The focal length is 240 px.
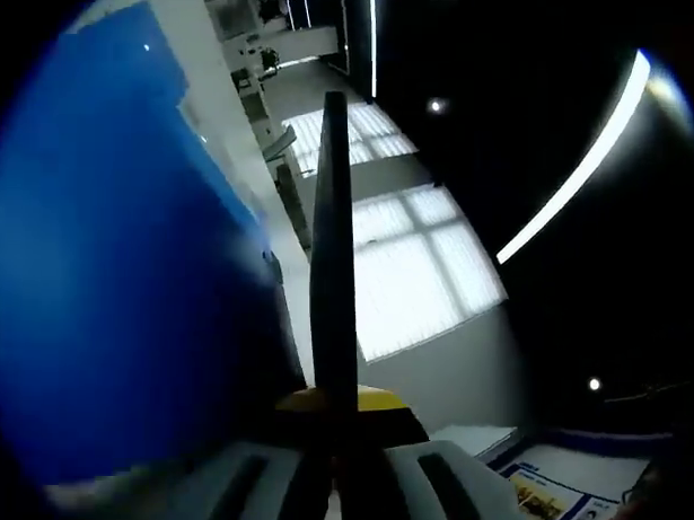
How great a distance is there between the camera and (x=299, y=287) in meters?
0.742

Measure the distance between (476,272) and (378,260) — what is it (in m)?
1.150

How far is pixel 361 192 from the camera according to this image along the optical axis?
9.714 feet

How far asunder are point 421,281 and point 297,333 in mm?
2146

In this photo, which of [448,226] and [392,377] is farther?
[448,226]

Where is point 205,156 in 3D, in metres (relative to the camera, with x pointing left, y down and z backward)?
(0.126, -0.096, -0.174)

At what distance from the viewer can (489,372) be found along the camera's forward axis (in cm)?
195.5

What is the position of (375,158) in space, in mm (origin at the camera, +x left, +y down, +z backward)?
(-411, -1486, -3254)

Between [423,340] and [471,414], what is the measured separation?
97.7 centimetres

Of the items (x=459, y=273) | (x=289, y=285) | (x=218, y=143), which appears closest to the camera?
(x=218, y=143)

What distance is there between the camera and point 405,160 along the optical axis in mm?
3199

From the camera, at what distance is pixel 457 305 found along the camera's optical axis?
228.7 cm

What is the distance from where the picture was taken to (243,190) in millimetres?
373

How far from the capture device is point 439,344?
6.969ft

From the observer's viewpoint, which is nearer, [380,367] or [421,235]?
[380,367]

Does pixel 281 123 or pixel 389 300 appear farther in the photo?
pixel 281 123

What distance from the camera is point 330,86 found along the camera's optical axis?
455.9 centimetres

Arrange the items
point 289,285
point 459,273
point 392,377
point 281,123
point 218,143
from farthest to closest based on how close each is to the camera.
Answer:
point 281,123 > point 459,273 > point 392,377 > point 289,285 > point 218,143

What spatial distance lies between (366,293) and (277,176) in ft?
6.250

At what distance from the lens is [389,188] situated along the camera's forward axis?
2.965 metres

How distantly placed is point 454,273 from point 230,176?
8.298ft

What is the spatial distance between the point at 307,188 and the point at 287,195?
47.7 cm

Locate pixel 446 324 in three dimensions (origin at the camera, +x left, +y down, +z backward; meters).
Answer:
(-1.009, 0.639, -2.210)
